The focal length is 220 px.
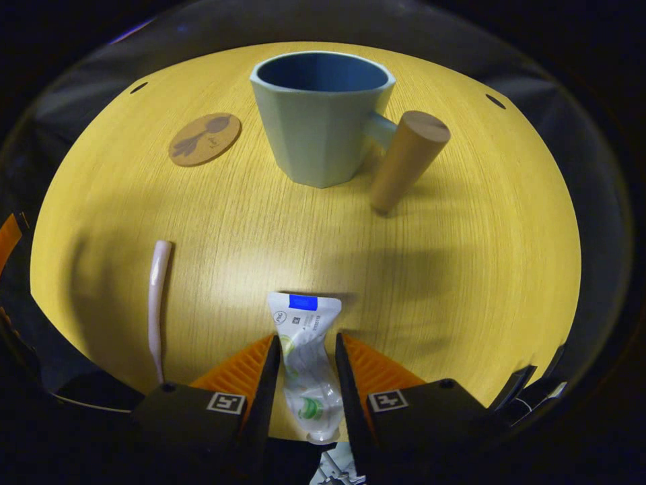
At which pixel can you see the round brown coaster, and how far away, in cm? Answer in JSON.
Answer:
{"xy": [205, 139], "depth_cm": 17.1}

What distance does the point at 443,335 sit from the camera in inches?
5.49

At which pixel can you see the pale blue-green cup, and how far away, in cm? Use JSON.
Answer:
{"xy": [320, 114], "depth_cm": 8.3}

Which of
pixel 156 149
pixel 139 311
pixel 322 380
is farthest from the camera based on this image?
pixel 156 149

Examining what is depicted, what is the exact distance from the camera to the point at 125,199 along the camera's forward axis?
6.15 inches

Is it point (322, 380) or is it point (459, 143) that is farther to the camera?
point (459, 143)

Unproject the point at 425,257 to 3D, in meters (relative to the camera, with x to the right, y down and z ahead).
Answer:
(0.079, 0.013, 0.153)

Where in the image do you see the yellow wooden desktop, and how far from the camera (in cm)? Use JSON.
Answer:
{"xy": [468, 255], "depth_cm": 15.6}

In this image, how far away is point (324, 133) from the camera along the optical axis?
9.7 cm

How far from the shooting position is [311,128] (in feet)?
0.308

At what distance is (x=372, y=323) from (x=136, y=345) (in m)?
0.222

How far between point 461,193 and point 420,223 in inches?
2.55

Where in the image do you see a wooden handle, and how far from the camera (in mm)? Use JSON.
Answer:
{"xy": [406, 162], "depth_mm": 86}

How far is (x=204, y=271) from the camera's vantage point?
0.481 feet

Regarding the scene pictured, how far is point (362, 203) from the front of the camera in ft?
0.530

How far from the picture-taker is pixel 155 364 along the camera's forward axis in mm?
123

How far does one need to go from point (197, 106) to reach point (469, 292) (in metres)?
0.371

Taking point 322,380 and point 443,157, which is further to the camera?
point 443,157

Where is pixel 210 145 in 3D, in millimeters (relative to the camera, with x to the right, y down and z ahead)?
(-106, -108, 169)

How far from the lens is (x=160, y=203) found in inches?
6.17

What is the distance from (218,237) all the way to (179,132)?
16.2 cm

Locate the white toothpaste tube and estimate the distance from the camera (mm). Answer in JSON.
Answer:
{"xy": [307, 350], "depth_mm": 120}

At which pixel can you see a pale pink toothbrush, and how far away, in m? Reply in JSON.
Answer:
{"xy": [157, 297], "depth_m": 0.132}
